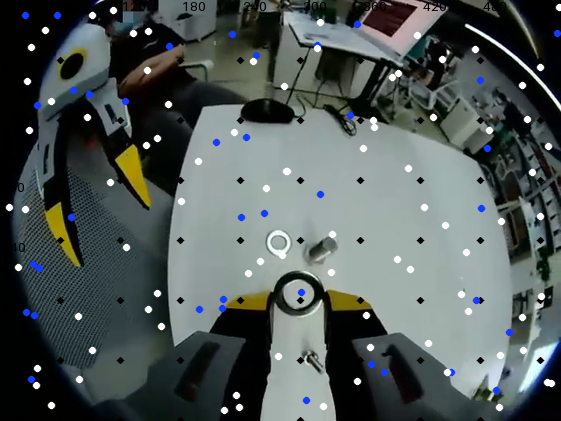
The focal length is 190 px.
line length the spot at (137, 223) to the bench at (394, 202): 17.4 in
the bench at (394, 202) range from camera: 13.1 in
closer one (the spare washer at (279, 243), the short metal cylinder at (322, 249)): The short metal cylinder
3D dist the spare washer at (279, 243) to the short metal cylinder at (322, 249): 3.0 in
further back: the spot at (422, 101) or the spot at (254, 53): The spot at (254, 53)
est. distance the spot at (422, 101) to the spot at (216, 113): 92.1 in
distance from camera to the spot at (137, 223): 7.4 in
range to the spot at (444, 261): 11.9 in
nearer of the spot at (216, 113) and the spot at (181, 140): The spot at (216, 113)
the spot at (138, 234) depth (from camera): 7.5 in
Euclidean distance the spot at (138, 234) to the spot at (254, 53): 131.9 in
